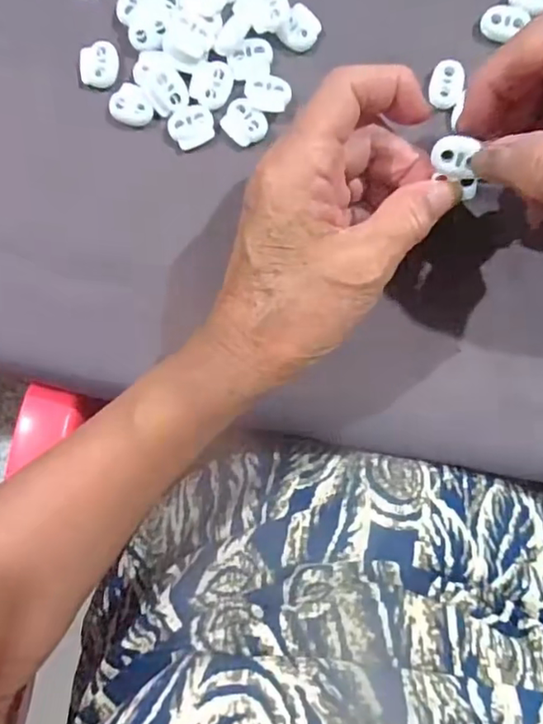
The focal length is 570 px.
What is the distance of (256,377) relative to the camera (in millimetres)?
217

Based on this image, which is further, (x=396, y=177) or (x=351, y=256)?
(x=396, y=177)

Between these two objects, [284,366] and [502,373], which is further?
[502,373]

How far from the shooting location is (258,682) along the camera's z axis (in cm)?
18.6

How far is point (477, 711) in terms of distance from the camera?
0.18 m

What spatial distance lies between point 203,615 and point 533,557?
0.15 m

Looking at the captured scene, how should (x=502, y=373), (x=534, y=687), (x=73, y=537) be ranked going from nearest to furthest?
(x=534, y=687) < (x=73, y=537) < (x=502, y=373)

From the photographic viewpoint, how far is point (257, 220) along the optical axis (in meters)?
0.21

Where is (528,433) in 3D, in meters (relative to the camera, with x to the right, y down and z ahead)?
(0.120, 0.033, 0.264)

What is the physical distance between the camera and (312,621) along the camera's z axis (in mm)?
219

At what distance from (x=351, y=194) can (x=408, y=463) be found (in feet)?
0.44

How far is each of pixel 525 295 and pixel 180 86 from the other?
0.19 meters

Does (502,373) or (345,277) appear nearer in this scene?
(345,277)

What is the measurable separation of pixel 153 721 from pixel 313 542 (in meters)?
0.10

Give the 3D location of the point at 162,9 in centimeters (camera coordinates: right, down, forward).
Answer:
(-5.3, -17.3, 27.8)

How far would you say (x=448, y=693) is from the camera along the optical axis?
0.19m

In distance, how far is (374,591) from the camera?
222 millimetres

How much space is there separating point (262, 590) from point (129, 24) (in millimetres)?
277

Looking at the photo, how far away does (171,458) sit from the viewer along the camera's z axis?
23.0 centimetres

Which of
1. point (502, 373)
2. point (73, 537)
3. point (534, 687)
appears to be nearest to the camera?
point (534, 687)

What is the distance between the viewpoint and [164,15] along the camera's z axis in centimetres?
27.8

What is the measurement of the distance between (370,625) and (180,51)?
0.882 feet

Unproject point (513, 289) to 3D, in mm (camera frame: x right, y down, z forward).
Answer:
(113, -34, 263)
